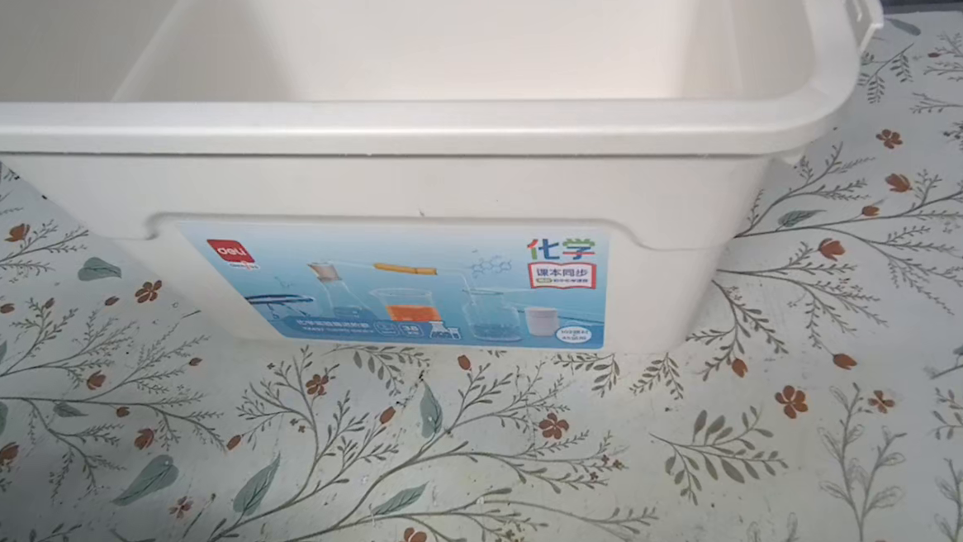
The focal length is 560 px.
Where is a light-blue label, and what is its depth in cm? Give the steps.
Location: (474, 286)
Edge pixels: (230, 283), (605, 287)
Span in pixels = sqrt((605 - 230)**2 + (287 - 283)**2) = 375 px
Real span ~ 17.9 cm
Distance = focal length * real span / span in pixels = 560 * 17.9 / 375 = 26.7 cm
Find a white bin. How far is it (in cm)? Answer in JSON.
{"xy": [453, 79], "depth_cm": 38.5}
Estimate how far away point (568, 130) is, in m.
0.16
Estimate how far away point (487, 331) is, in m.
0.29
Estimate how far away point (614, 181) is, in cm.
18.8
